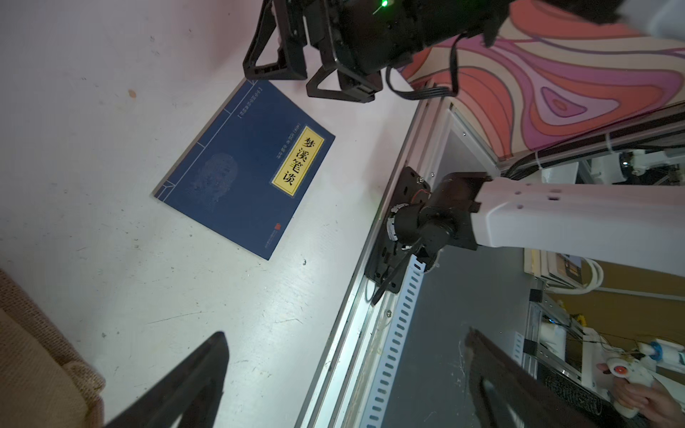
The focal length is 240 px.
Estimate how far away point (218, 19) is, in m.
0.30
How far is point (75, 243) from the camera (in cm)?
21.1
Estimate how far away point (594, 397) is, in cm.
66.5
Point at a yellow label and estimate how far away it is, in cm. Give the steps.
Location: (289, 177)
Edges: (281, 189), (316, 133)
Span in pixels = √((316 - 281)² + (189 - 133)²) = 66 px
Real span ≈ 9.3 cm
Distance = focal length × real span / span in pixels = 240 × 9.3 / 66 = 33.8 cm
